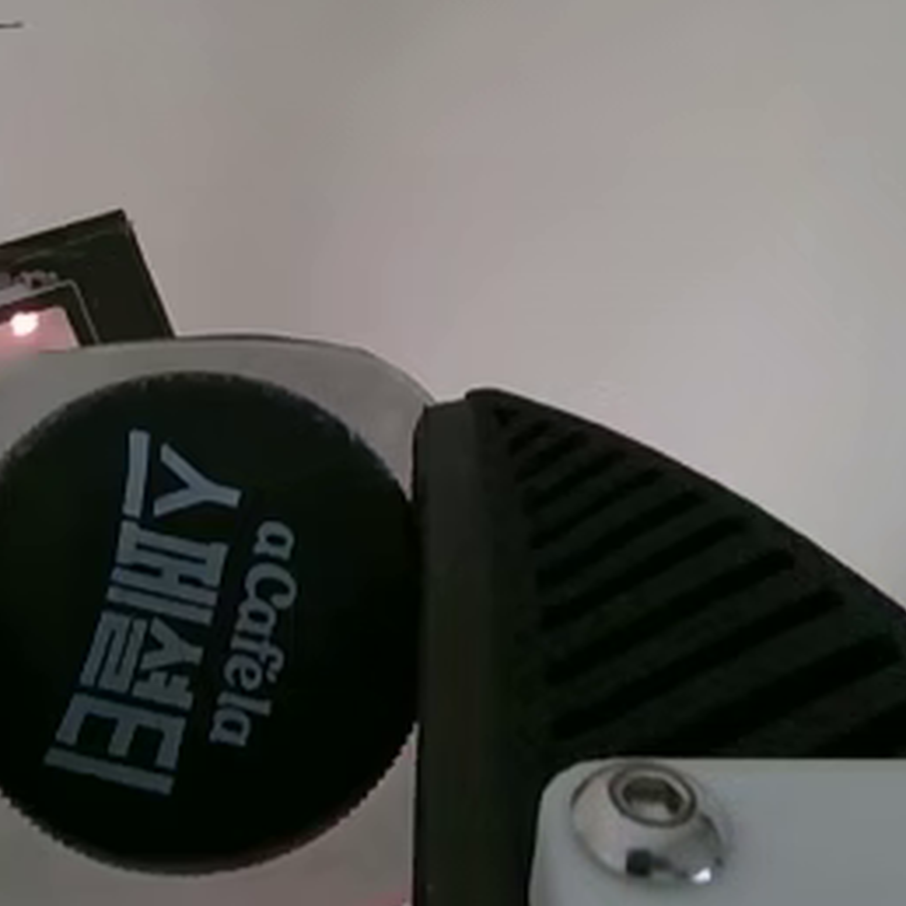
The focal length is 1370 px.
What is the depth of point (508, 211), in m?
0.376
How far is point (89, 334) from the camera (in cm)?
33.5
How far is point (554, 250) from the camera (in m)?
0.378
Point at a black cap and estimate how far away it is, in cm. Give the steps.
Pixel: (187, 561)
Opposite edges: (185, 376), (185, 869)
Size in pixels = 869 − 376 = 493 px
Physical size ≈ 3.8 cm
Distance = focal length × physical size / size in pixels = 1370 × 3.8 / 493 = 10.6 cm
